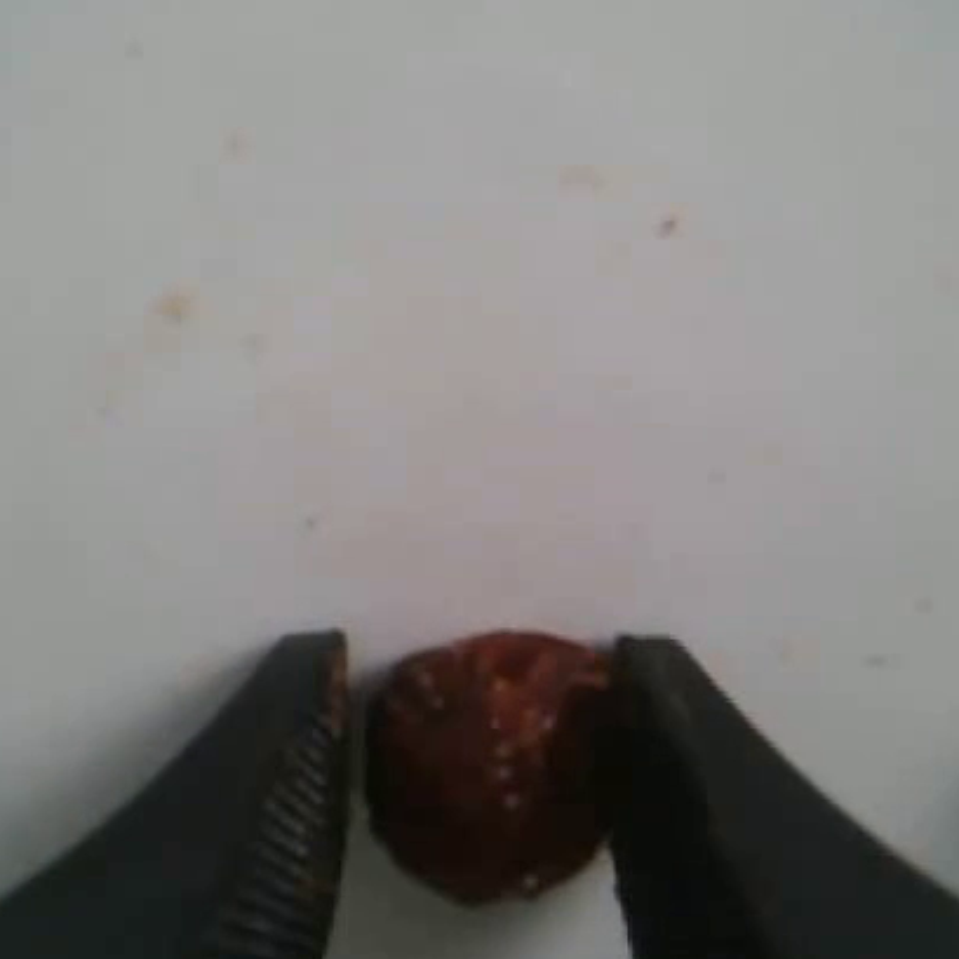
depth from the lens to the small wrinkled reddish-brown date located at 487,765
11 cm.

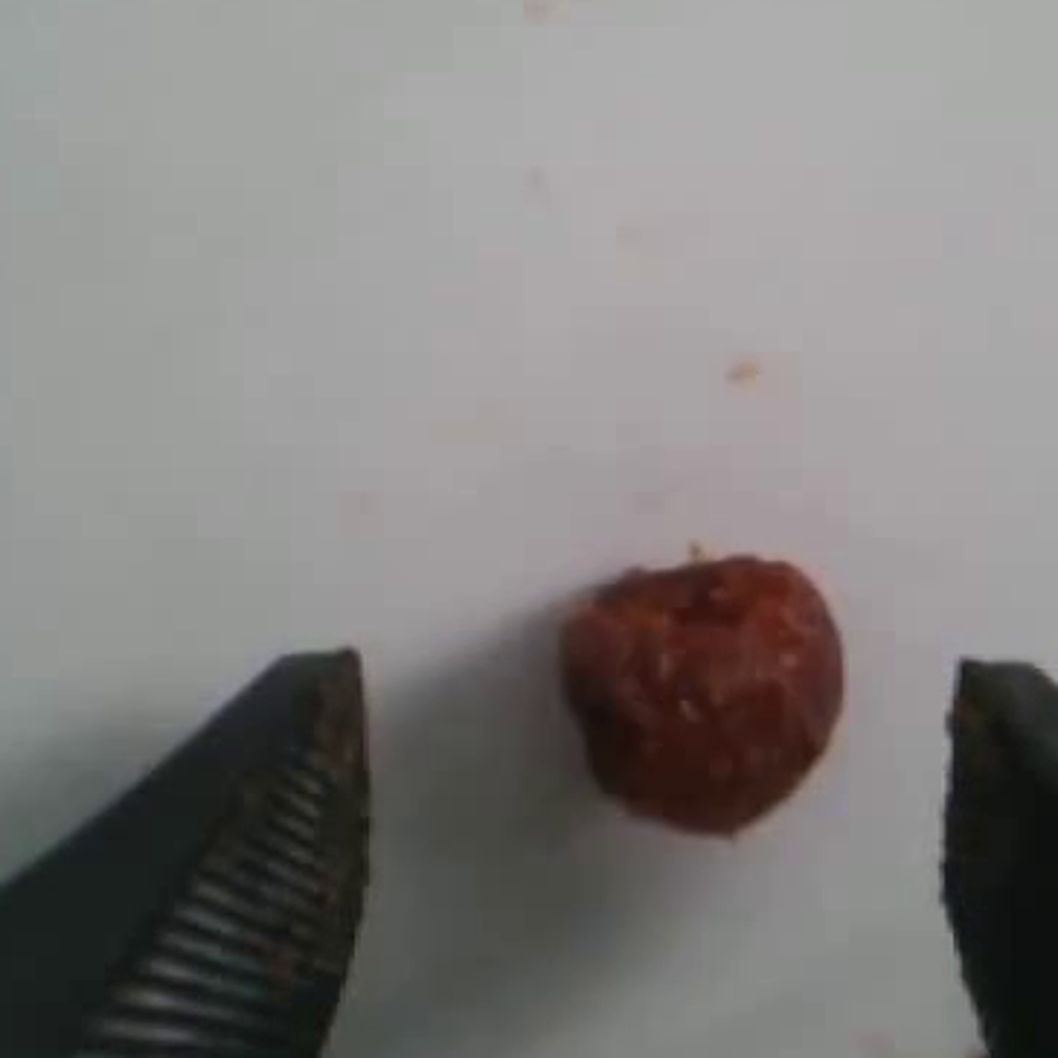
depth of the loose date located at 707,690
12 cm.

